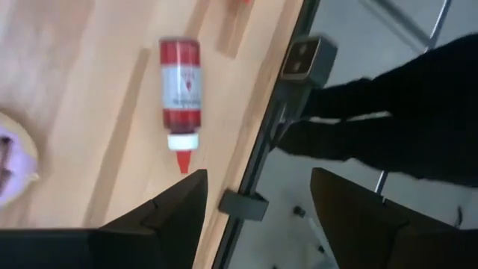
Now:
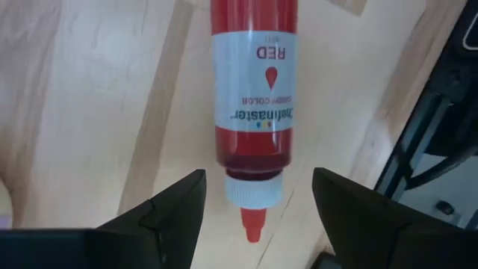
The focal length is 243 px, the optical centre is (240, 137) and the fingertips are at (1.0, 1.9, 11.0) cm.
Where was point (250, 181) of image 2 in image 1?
[181, 134]
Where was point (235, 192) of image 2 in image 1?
[173, 141]
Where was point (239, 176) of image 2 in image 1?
[175, 132]
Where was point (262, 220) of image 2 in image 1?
[188, 159]
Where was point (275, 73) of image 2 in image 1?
[190, 84]
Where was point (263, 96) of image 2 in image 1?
[185, 94]
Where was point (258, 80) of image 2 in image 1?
[183, 86]
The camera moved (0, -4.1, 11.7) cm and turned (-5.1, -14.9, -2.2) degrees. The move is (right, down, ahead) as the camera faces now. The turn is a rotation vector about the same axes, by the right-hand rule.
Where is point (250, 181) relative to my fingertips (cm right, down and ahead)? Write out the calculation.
Match in image 1: (181, 134)
Lens distortion: small
Corrected for the turn = (181, 134) rotated by (5.1, 14.9, 2.2) degrees = (246, 112)
Shift in y = 112 - 181 = -69 px
Pixels from centre = 112 - 137 = -25 px
Depth = (focal length * move down - pixels from centre * move ahead) / shift = (243 * (-4.1) - (-25) * 11.7) / (-69) = (-996.3 - (-292.5)) / (-69) = -703.8 / (-69) = 10.2 cm
Right of the camera = (x - centre x) * depth / focal length = (250 - 240) * 10.2 / 243 = 0.4 cm
Down from the camera = (y - centre y) * depth / focal length = (181 - 137) * 10.2 / 243 = 1.8 cm
From the fingertips = (right, down, depth) - fingertips = (0.4, 1.8, 10.2) - (1.0, 1.9, 11.0) = (-0.6, -0.1, -0.8) cm
Would closing now pinch that exact spot? yes
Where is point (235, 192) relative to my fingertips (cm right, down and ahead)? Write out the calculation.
Match in image 1: (173, 141)
Lens distortion: small
Corrected for the turn = (173, 141) rotated by (5.1, 14.9, 2.2) degrees = (238, 118)
Shift in y = 118 - 192 = -74 px
Pixels from centre = 118 - 137 = -19 px
Depth = (focal length * move down - pixels from centre * move ahead) / shift = (243 * (-4.1) - (-19) * 11.7) / (-74) = (-996.3 - (-222.3)) / (-74) = -774 / (-74) = 10.5 cm
Right of the camera = (x - centre x) * depth / focal length = (235 - 240) * 10.5 / 243 = -0.2 cm
Down from the camera = (y - centre y) * depth / focal length = (192 - 137) * 10.5 / 243 = 2.4 cm
From the fingertips = (right, down, depth) - fingertips = (-0.2, 2.4, 10.5) - (1.0, 1.9, 11.0) = (-1.2, 0.5, -0.5) cm
Would closing now pinch that exact spot? yes
